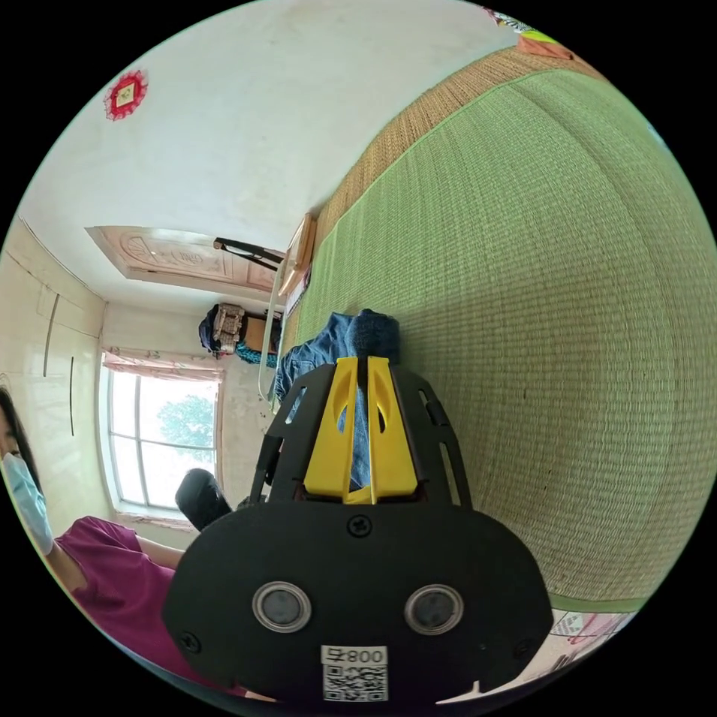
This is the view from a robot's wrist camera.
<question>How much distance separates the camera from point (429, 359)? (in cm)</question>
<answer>Close to 27.9 centimeters.</answer>
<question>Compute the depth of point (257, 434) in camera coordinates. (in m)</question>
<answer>Depth: 3.222 meters.</answer>
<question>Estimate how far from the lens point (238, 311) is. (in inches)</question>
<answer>Looks like 93.9 inches.</answer>
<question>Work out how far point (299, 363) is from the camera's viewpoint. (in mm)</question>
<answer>Somewhere near 723 millimeters.</answer>
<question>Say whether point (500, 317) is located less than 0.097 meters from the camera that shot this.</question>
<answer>Nope</answer>
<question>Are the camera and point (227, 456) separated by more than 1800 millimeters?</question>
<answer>Yep</answer>
